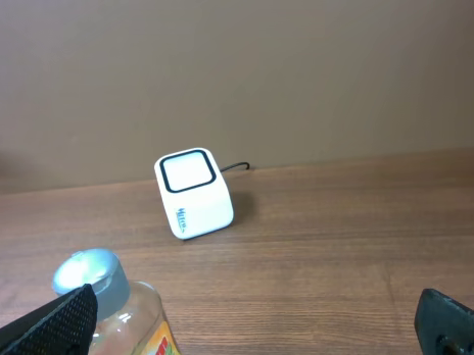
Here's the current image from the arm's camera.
Can the hand, opened 200 millimeters, get around the white scanner at pixel (194, 193)? True or false?
Answer:
true
Quick one: depth of the white scanner at pixel (194, 193), in mm? Reply in plain English.
Answer:
It's 452 millimeters away.
At what distance from the camera does the bottle at pixel (133, 342) appear, in mm? Reply in plain English.
Answer:
Maybe 169 millimeters.
